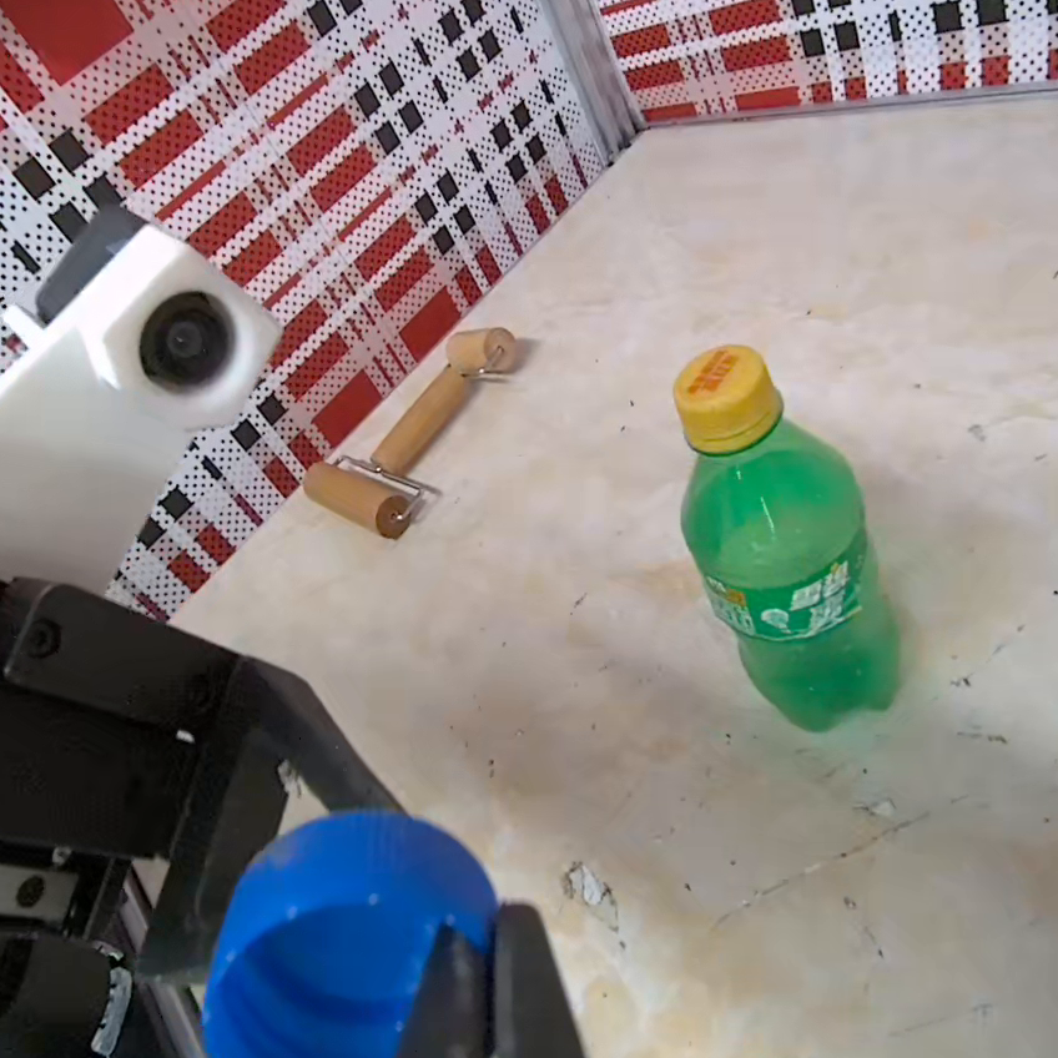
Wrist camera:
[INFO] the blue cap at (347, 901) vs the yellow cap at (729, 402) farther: The yellow cap.
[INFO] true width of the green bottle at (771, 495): 57 millimetres.
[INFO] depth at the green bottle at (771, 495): 277 millimetres.
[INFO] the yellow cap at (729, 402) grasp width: 29 millimetres.
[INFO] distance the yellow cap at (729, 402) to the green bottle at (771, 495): 37 millimetres.
